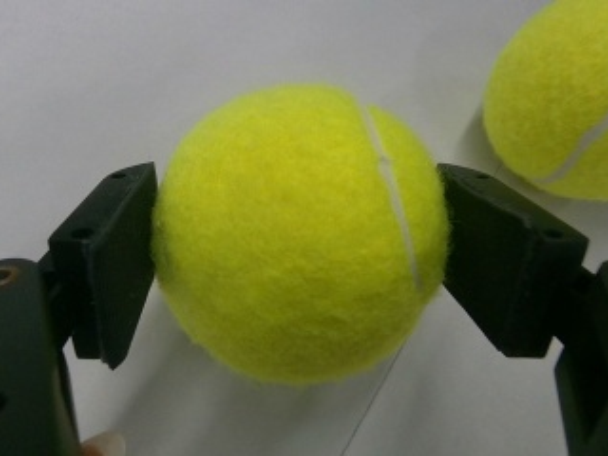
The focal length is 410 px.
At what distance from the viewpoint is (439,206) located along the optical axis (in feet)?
0.26

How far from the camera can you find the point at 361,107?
7.5 centimetres

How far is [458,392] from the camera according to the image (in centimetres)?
12.5

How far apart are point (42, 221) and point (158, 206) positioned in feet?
0.21

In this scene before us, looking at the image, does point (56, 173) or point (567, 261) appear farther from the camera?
point (56, 173)

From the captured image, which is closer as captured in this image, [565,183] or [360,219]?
[360,219]

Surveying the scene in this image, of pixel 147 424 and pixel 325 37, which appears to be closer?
pixel 147 424

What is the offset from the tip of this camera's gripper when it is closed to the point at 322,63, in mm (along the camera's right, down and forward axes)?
(12, -62, 61)

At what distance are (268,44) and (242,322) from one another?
13.6cm

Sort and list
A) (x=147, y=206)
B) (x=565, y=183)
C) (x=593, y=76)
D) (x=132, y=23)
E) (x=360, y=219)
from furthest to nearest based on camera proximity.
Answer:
1. (x=132, y=23)
2. (x=565, y=183)
3. (x=593, y=76)
4. (x=147, y=206)
5. (x=360, y=219)

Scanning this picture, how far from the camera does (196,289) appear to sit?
0.07 meters

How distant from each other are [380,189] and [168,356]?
8.1 centimetres

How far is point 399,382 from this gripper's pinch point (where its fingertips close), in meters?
0.06

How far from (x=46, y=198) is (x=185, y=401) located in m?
0.08

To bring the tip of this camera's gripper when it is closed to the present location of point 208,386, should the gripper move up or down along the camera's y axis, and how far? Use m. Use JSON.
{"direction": "down", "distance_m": 0.049}

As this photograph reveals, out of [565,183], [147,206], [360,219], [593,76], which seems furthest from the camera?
[565,183]

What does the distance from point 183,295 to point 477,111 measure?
0.487ft

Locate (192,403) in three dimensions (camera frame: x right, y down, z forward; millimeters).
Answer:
(-30, 48, 109)

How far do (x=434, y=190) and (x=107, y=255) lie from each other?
0.06 metres

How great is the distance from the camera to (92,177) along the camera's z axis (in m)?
0.13

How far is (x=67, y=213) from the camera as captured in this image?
12.4cm

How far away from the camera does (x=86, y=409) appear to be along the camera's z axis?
103 mm

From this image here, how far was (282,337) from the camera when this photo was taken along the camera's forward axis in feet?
0.21

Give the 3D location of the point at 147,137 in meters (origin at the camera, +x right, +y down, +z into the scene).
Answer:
(-0.055, -0.032, 0.140)

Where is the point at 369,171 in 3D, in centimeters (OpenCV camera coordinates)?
(1.0, -0.9, 6.5)

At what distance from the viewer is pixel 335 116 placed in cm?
6.9

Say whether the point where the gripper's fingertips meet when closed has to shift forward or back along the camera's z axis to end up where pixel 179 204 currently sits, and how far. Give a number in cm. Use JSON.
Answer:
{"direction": "back", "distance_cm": 3.8}
